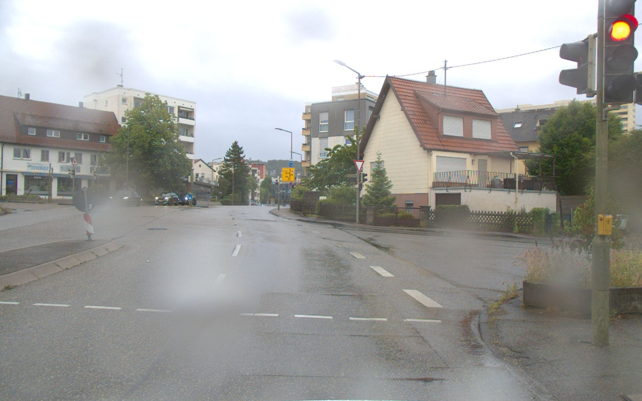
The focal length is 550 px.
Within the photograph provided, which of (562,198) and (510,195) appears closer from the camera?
(510,195)

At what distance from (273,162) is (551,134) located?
31409 millimetres

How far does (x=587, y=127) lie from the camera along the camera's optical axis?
39.1m

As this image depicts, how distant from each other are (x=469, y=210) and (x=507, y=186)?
6.21 meters

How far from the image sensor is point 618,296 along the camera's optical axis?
6598 millimetres

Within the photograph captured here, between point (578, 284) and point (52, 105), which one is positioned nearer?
point (578, 284)

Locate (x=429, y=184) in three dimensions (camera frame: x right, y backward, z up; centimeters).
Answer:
(653, -3277, 93)

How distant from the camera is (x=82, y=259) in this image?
1157 centimetres

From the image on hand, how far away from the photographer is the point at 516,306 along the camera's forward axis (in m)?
7.42

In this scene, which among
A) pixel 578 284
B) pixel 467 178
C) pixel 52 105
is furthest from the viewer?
pixel 52 105

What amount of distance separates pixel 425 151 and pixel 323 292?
2518 centimetres

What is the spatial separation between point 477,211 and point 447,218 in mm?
1885

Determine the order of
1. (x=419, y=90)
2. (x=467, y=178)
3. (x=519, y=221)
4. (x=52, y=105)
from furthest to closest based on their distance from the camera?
1. (x=52, y=105)
2. (x=419, y=90)
3. (x=467, y=178)
4. (x=519, y=221)

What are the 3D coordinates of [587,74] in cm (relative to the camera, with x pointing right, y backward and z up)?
(276, -561, 124)

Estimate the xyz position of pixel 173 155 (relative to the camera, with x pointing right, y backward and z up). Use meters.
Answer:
(-19.67, -73.38, 5.67)

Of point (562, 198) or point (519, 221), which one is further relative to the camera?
point (562, 198)

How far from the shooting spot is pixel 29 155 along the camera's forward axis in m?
73.3

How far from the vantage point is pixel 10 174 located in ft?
225

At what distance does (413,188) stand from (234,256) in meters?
22.1

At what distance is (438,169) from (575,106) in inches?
587

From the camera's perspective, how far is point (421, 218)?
2893 cm

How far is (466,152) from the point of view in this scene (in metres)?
33.9

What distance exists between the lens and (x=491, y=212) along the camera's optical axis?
3076cm
